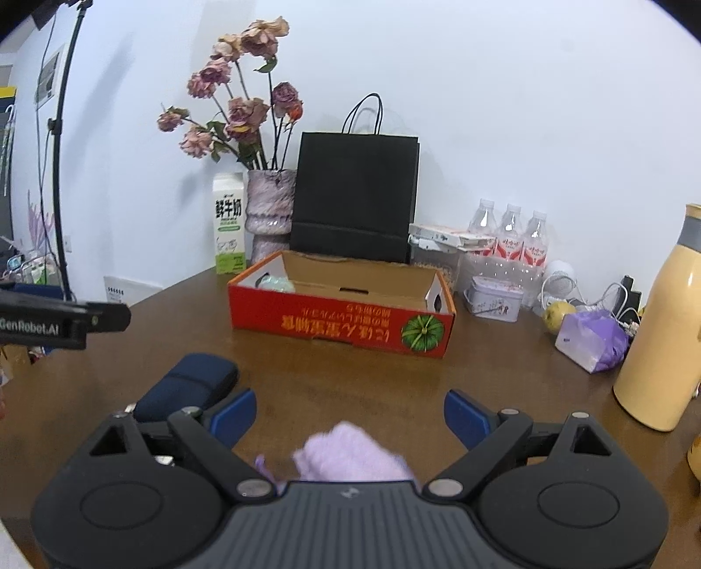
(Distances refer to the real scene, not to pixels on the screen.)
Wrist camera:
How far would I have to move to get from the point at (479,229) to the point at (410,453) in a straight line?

53.3 centimetres

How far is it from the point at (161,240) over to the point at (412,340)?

93.2 centimetres

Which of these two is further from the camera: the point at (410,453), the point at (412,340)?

the point at (412,340)

